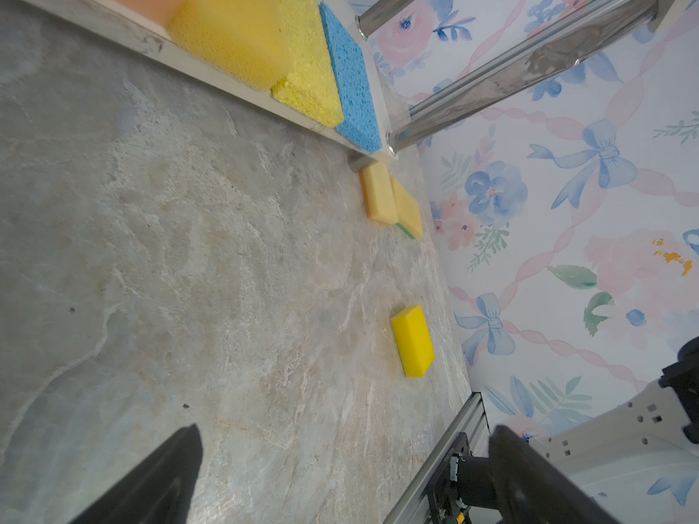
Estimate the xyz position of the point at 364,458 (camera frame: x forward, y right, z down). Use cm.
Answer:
(31.4, 1.6, 19.6)

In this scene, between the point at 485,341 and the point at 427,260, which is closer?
the point at 427,260

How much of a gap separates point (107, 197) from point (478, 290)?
30.25 inches

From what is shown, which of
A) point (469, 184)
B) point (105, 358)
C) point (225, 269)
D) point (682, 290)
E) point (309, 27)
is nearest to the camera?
point (105, 358)

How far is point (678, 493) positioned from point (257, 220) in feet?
2.888

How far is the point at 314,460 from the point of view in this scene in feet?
0.842

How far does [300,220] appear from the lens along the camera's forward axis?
0.318 meters

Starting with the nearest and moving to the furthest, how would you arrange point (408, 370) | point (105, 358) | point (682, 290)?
point (105, 358), point (408, 370), point (682, 290)

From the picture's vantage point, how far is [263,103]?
227mm

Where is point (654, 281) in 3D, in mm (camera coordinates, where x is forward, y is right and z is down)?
(595, 593, 36)

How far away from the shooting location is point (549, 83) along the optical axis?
2.383 feet

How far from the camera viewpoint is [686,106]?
0.596 meters

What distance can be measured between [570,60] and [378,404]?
0.407 m

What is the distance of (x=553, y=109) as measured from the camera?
71.7 cm

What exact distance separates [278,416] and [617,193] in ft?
2.542

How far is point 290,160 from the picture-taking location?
331 millimetres

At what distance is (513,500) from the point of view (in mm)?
81

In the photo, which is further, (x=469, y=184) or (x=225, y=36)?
(x=469, y=184)

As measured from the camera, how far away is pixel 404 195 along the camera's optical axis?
560 mm

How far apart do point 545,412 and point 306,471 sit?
0.665 m

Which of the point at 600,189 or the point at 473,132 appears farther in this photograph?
the point at 473,132

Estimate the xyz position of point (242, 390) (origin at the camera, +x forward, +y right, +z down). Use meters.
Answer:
(0.215, -0.078, 0.088)

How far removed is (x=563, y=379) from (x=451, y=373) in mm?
271
